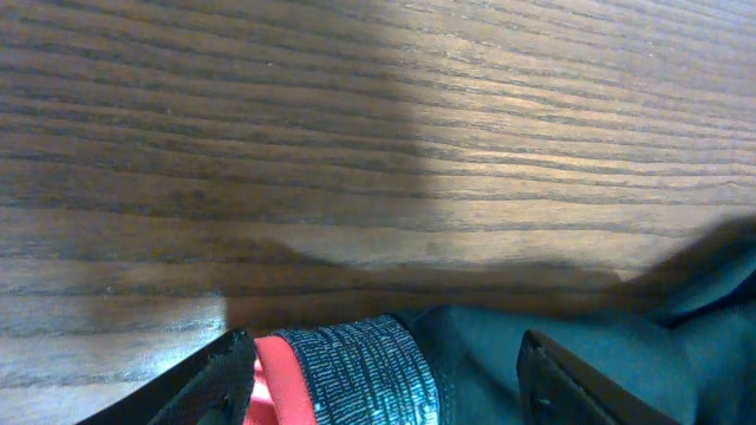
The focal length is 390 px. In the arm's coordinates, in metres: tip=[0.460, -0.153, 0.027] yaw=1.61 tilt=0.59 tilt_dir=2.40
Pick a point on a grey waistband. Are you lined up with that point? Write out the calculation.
Grey waistband: at (371, 385)
Going straight down, the gripper lands at: (351, 327)
Error right in the image ≈ 0.001 m
Error up in the image ≈ -0.011 m
Image right, in the arm's axes = (cos(yaw), sin(yaw)) = (cos(1.61), sin(1.61)) = (-0.039, 0.999)
Image up, in the arm's axes = (-sin(yaw), cos(yaw)) = (-0.999, -0.039)
Move = error right × image right + error up × image up = 0.001 × (-0.039, 0.999) + (-0.011) × (-0.999, -0.039) = (0.011, 0.001) m
New position = tip + move = (0.460, -0.153) + (0.011, 0.001) = (0.471, -0.152) m
Length of the move = √(0.011² + 0.001²) = 0.011 m
Lined up (within 0.02 m)? 0.011 < 0.02, so yes
